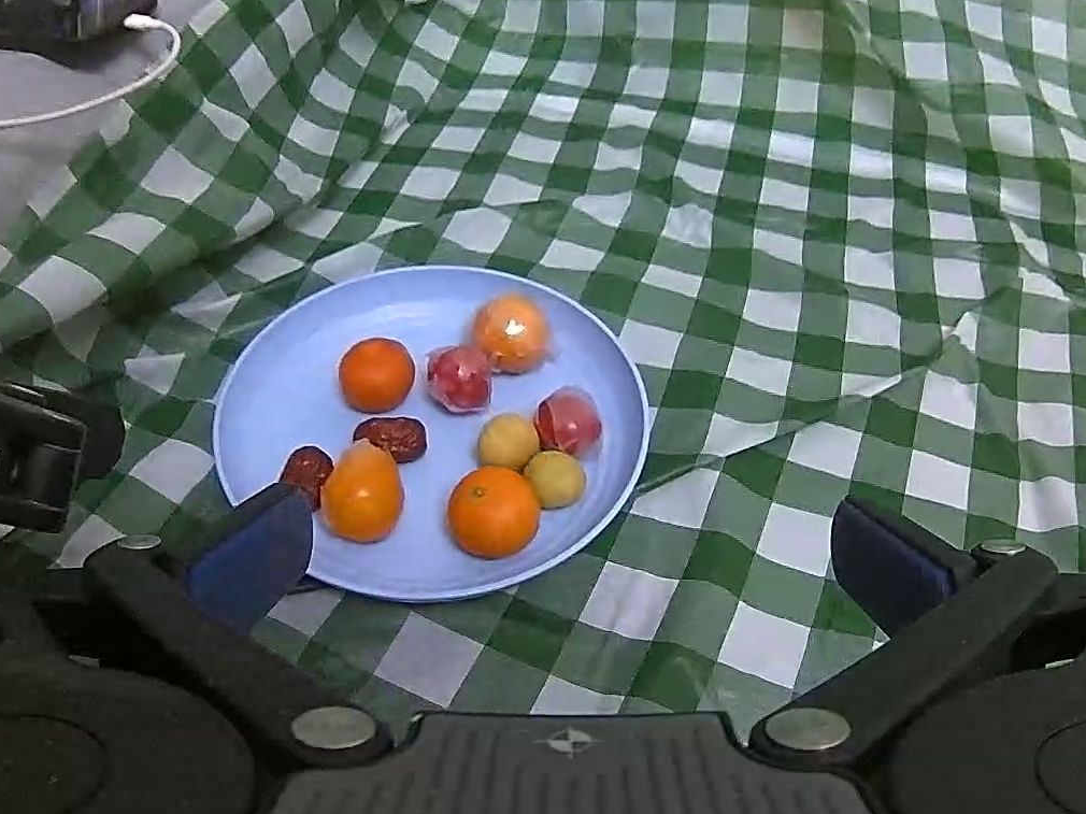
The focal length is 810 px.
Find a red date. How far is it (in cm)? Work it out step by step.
Position in the image: (391, 432)
Endpoints: (354, 440), (426, 440)
Apparent size = 426 − 354 = 72 px
Actual size ≈ 3.3 cm
Depth = focal length × actual size / apparent size = 810 × 3.3 / 72 = 37.1 cm
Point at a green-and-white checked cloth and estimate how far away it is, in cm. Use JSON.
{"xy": [934, 40], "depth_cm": 54.1}
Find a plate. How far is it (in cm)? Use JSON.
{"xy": [277, 403], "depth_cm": 37.4}
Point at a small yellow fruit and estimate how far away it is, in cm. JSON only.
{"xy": [558, 476], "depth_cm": 34.0}
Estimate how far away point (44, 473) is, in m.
0.12
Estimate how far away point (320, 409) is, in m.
0.38
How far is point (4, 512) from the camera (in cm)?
11.8
